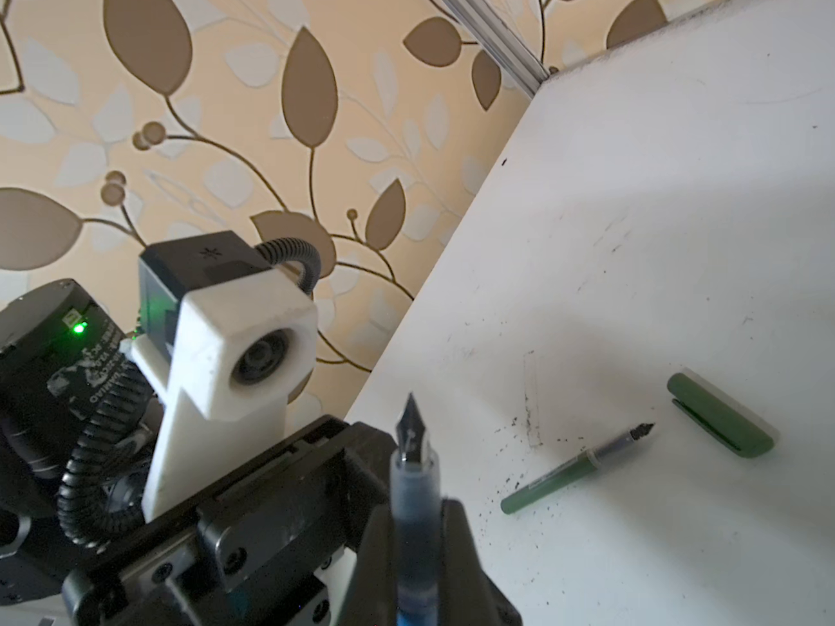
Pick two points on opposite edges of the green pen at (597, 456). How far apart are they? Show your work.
Actual span ≈ 11.7 cm
Opposite edges: (501, 505), (652, 429)
Span in the image = sqrt((652 - 501)^2 + (505 - 429)^2) = 169 px
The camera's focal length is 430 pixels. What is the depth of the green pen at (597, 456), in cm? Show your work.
Distance from the camera = focal length * actual span / span in the image = 430 * 11.7 / 169 = 29.8 cm
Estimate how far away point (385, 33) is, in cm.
66.0
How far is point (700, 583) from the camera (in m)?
0.209
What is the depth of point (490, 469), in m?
0.355
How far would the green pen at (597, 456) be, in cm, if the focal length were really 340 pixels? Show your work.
Distance from the camera = focal length * actual span / span in the image = 340 * 11.7 / 169 = 23.5 cm
